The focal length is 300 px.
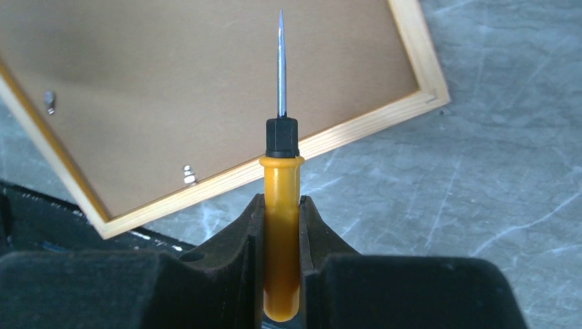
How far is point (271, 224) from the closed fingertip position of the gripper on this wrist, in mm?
30

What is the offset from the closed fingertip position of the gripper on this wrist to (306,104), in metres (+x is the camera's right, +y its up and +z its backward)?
(0.013, 0.061, -0.066)

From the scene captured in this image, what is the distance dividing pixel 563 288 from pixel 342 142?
21.4 cm

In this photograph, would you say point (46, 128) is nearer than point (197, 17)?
No

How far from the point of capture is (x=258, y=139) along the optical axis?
23.3 cm

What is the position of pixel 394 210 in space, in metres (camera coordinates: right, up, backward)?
(0.080, -0.039, -0.242)

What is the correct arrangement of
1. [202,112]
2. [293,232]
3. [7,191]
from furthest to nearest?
1. [7,191]
2. [202,112]
3. [293,232]

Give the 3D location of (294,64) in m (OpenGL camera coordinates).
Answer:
(-0.002, 0.068, -0.207)

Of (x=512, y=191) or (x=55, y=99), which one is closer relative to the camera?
(x=512, y=191)

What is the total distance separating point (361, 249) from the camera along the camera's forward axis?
0.261m

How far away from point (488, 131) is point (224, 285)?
0.711ft

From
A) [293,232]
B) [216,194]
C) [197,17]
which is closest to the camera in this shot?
[293,232]

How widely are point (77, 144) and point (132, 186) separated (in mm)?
63

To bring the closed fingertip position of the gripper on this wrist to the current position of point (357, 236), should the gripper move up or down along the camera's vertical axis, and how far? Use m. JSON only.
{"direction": "down", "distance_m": 0.045}

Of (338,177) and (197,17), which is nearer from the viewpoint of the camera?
(197,17)

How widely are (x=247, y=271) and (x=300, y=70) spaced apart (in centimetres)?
16.3

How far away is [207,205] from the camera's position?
0.280 m

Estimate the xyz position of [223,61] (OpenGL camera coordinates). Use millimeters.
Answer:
(-53, 74, -216)

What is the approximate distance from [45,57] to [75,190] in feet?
0.401

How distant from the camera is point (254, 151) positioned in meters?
0.238

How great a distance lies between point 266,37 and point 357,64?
0.212ft

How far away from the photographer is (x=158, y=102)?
240mm

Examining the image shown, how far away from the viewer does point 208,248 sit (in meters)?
0.080

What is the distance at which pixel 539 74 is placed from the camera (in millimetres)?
187

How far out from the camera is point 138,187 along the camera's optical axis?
276mm

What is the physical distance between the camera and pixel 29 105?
0.268m

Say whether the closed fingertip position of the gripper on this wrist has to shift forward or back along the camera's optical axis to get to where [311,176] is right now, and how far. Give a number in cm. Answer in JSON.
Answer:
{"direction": "forward", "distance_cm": 9.7}
